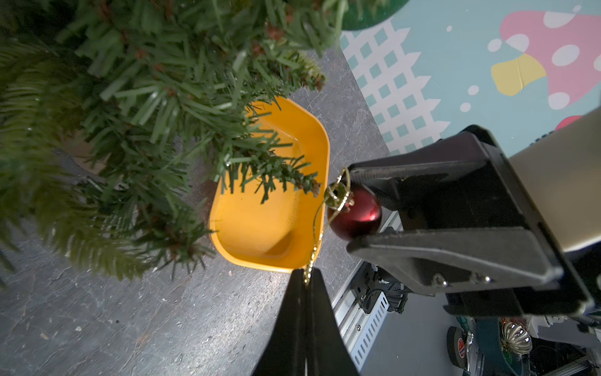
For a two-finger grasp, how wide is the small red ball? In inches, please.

0.8 inches.

